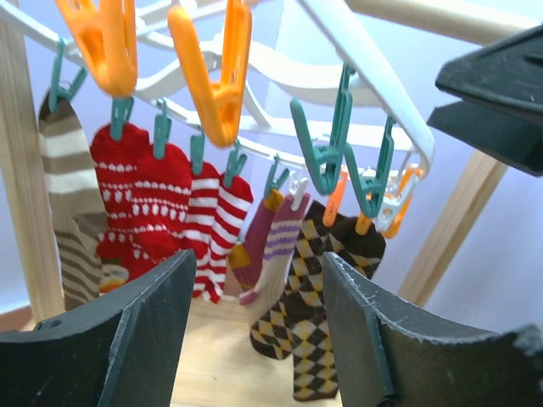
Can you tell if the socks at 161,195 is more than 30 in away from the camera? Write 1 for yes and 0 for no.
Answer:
0
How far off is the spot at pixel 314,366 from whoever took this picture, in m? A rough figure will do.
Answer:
~0.46 m
